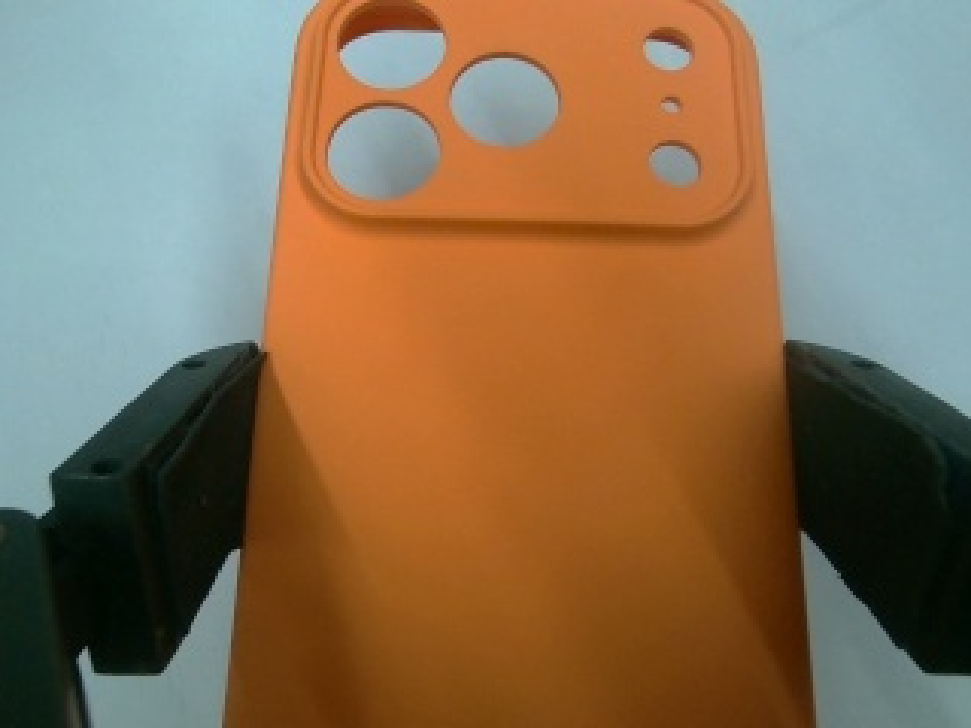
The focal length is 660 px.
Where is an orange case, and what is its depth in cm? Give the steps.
Pixel: (520, 556)
Edge pixels: (268, 363), (781, 363)
Size in the image = 781 − 268 = 513 px
True size ≈ 6.6 cm
Depth = focal length × true size ÷ size in the image = 660 × 6.6 ÷ 513 = 8.5 cm
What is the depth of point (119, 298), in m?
0.14
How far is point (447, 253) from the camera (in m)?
0.09
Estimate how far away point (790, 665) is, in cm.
7.7
